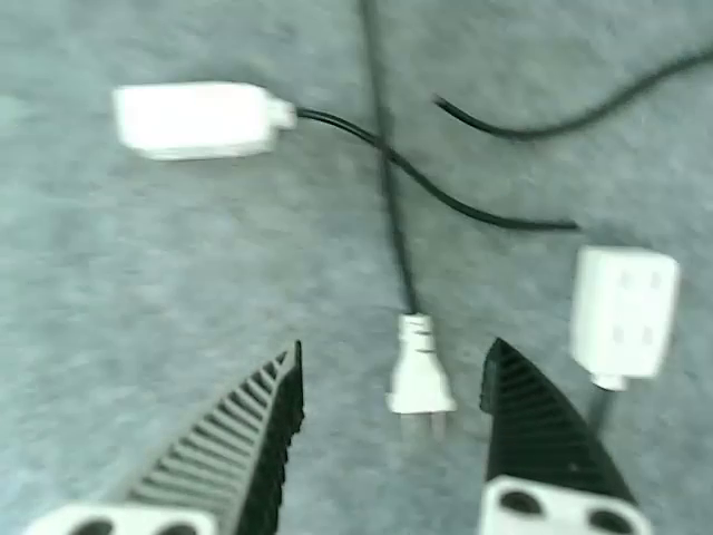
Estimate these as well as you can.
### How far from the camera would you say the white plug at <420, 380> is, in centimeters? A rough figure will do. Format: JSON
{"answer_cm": 21}

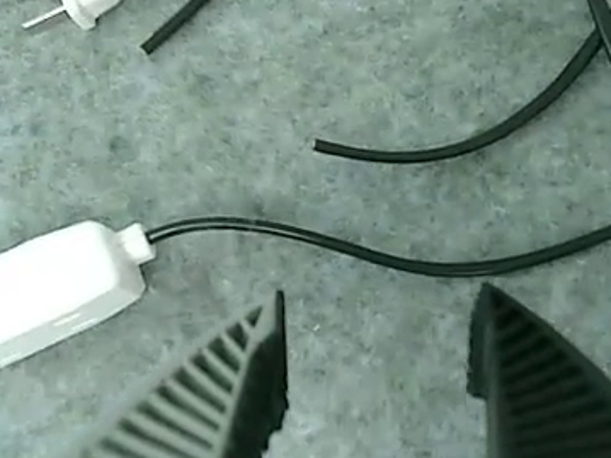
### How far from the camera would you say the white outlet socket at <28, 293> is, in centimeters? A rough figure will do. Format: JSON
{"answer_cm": 20}

